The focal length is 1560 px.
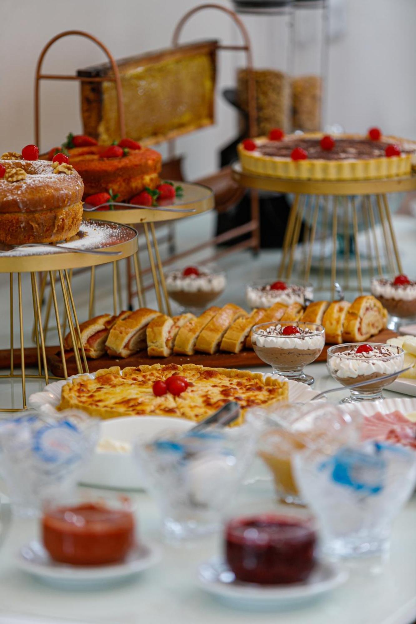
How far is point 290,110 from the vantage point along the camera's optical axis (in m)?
8.15

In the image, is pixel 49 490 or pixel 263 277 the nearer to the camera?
pixel 49 490

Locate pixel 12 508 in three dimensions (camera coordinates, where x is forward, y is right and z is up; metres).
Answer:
(2.93, -0.37, -0.37)

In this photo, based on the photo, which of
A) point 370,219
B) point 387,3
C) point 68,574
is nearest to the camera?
point 68,574

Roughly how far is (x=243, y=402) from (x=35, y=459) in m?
0.91

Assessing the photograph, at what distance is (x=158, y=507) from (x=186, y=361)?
1.89 metres

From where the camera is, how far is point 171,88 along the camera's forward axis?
7379 mm

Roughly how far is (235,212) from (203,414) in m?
5.25

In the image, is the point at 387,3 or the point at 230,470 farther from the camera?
the point at 387,3

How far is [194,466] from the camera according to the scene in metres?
2.45

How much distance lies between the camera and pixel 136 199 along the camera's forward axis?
472 cm

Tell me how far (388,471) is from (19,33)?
459 cm

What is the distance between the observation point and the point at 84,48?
7.39 m

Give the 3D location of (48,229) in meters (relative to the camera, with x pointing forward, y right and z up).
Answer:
(3.76, -0.38, 0.20)

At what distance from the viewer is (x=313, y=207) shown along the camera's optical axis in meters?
7.52

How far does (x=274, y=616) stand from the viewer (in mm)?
2327

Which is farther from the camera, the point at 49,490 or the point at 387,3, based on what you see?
the point at 387,3

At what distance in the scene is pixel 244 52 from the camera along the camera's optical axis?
954cm

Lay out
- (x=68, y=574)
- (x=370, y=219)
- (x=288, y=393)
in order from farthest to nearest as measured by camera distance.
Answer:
(x=370, y=219) > (x=288, y=393) > (x=68, y=574)

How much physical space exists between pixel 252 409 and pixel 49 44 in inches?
139

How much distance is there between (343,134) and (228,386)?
3.53 meters

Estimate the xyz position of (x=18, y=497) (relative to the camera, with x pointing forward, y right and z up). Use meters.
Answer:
(2.71, -0.33, -0.32)

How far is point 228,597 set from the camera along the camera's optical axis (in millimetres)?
2361
